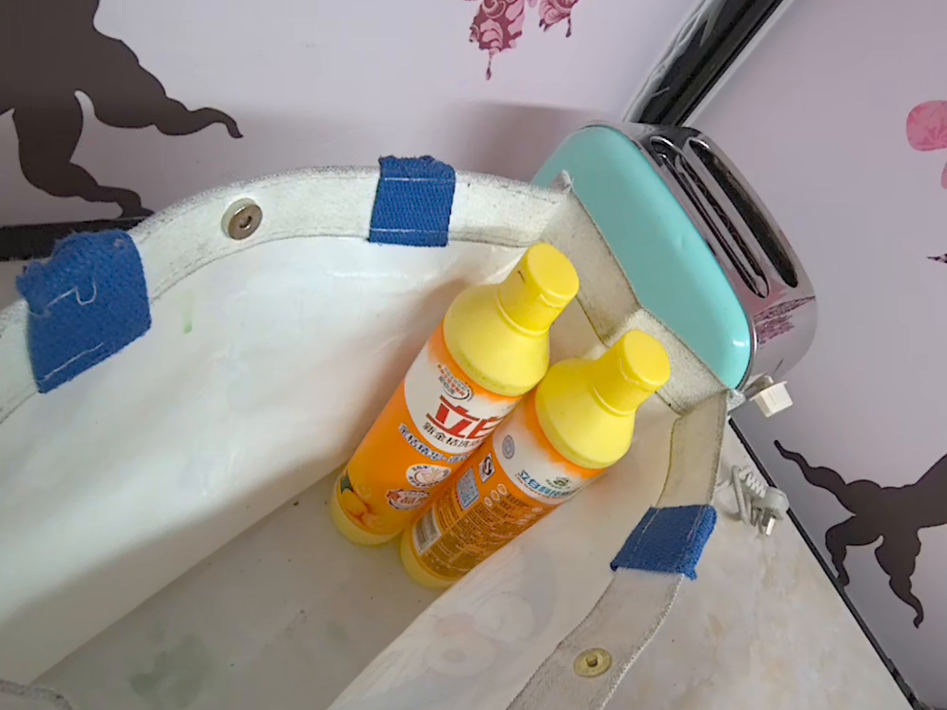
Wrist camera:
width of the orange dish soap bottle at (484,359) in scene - 5.1 cm
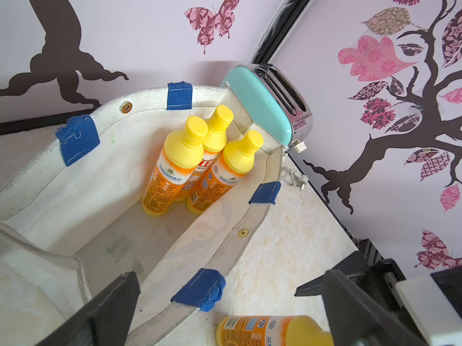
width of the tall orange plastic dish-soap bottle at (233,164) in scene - 5.0 cm
